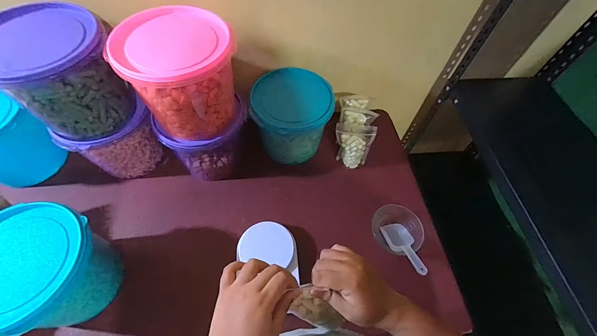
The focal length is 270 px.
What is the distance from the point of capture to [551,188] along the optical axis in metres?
0.919

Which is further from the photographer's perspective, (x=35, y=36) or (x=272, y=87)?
(x=272, y=87)

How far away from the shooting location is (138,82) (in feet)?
1.488

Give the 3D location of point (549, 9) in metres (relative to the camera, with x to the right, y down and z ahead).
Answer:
(0.673, -0.425, 0.723)

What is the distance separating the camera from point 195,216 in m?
0.818

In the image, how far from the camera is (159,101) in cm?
48.7

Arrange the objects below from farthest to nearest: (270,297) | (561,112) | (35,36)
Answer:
(561,112)
(35,36)
(270,297)

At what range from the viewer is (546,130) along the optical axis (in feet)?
2.731

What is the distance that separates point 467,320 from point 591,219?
0.557 metres

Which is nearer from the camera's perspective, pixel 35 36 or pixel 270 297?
pixel 270 297

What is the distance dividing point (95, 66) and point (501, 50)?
3.624 feet

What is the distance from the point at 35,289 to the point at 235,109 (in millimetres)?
471

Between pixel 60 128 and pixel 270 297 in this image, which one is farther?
pixel 60 128

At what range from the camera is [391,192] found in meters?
0.744

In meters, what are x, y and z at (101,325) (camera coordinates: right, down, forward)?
(-0.406, 0.325, 0.556)

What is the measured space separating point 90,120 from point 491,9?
91.9 centimetres

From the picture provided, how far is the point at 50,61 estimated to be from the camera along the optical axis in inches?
17.70

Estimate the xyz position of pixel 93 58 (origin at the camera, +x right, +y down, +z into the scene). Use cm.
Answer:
(-36.4, -19.5, 47.8)

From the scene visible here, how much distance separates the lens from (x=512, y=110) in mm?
902

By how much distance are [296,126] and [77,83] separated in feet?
1.409

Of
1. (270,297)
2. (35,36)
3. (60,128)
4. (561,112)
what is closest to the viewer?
(270,297)

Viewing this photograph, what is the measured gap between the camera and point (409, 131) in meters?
1.060

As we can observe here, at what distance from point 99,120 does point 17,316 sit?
1.154ft
